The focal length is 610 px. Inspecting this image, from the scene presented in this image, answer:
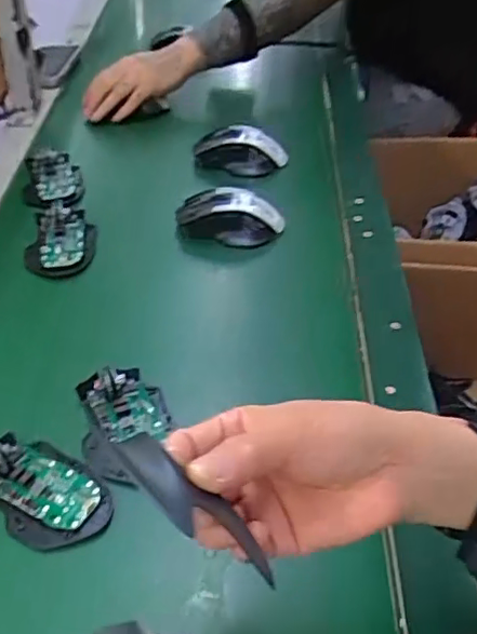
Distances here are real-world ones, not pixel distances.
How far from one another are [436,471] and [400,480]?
21 mm

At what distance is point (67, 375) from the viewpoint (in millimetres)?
639

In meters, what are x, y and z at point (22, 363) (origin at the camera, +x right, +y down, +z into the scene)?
(-0.231, 0.049, 0.638)

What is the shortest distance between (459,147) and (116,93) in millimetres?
589

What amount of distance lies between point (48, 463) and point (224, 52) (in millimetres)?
712

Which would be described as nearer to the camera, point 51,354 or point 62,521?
point 62,521

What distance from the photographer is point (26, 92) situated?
0.929 m

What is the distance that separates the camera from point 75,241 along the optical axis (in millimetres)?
679

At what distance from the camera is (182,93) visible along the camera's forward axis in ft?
3.239

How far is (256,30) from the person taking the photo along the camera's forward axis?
946 mm

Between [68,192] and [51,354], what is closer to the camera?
[51,354]

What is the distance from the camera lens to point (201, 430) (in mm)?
289

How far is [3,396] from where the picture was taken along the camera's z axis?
0.648 metres

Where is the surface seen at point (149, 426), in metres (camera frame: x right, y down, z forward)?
(-0.071, 0.087, 0.478)

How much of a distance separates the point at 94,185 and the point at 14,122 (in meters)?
0.142

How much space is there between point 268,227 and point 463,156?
0.613 m

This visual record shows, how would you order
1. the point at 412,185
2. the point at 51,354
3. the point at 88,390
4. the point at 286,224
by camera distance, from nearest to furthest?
the point at 88,390 < the point at 51,354 < the point at 286,224 < the point at 412,185

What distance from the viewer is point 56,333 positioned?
2.047 feet

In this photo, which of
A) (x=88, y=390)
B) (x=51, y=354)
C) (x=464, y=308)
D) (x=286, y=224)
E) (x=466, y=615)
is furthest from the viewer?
(x=464, y=308)

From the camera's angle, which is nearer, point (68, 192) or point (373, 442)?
point (373, 442)

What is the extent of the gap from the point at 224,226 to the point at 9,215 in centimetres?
26.2

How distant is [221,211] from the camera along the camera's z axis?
0.675m

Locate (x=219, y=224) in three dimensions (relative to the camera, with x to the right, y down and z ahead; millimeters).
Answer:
(-23, -92, 676)
